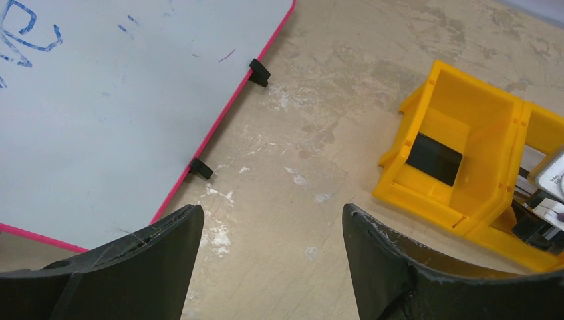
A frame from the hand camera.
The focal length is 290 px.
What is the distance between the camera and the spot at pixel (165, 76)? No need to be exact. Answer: 30cm.
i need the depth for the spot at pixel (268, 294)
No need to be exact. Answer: The spot at pixel (268, 294) sits about 33cm away.
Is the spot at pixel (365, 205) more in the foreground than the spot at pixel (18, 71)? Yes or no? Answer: No
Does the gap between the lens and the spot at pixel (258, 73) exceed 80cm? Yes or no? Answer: No
